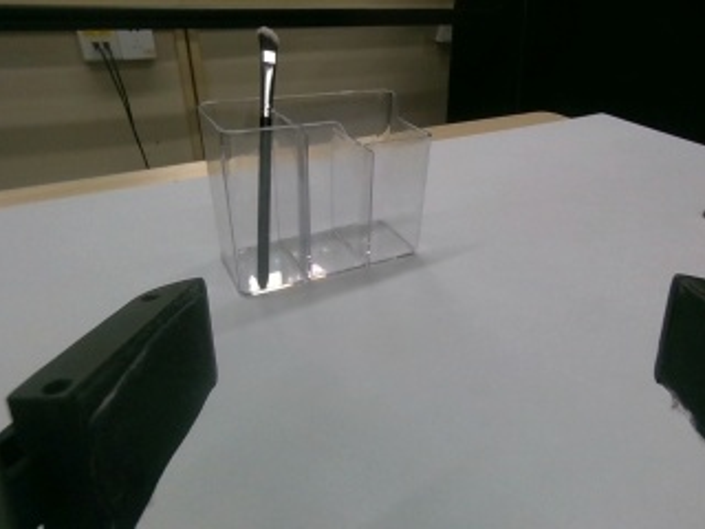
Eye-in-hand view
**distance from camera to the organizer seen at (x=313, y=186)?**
Roughly 27.4 centimetres

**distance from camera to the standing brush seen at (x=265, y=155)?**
Roughly 25.2 centimetres

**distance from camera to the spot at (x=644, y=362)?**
Roughly 24.9 centimetres

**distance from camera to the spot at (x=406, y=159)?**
Roughly 29.3 centimetres

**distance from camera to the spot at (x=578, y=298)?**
Roughly 29.7 centimetres

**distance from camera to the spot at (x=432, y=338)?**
Roughly 26.6 centimetres

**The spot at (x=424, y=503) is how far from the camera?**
Roughly 18.4 centimetres

